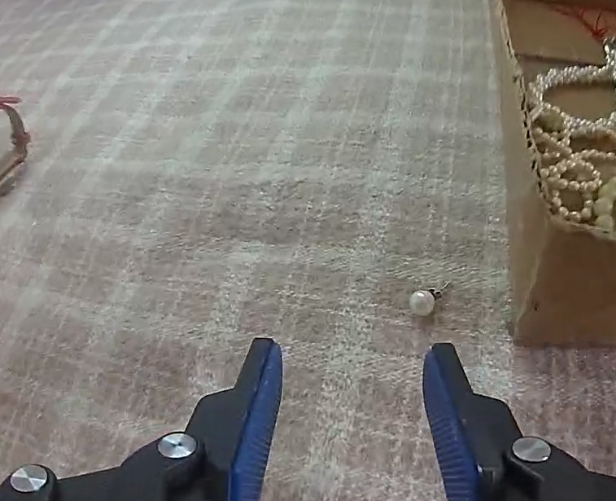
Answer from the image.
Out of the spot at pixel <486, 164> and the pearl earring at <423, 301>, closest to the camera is the pearl earring at <423, 301>.
